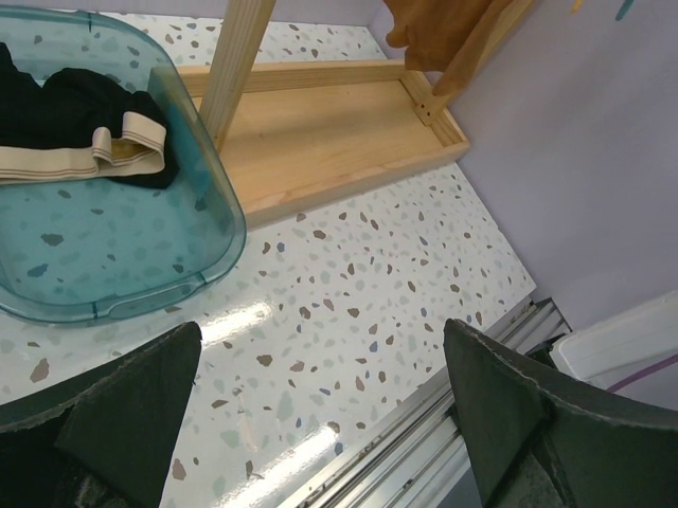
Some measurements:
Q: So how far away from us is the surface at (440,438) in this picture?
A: approx. 57.7 centimetres
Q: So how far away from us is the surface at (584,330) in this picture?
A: approx. 51.4 centimetres
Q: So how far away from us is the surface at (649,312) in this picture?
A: approx. 44.5 centimetres
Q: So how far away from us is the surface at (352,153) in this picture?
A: approx. 73.5 centimetres
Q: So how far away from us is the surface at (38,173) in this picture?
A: approx. 44.9 centimetres
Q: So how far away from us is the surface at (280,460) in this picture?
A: approx. 46.1 centimetres
